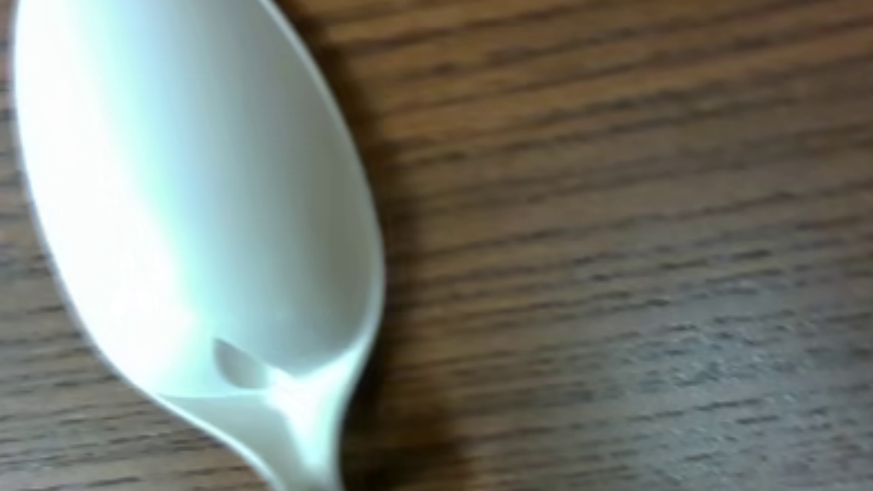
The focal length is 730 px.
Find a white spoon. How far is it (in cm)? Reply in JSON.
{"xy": [197, 186], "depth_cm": 7.8}
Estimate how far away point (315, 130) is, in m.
0.078
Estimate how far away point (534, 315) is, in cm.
8.9
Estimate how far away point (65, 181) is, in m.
0.080
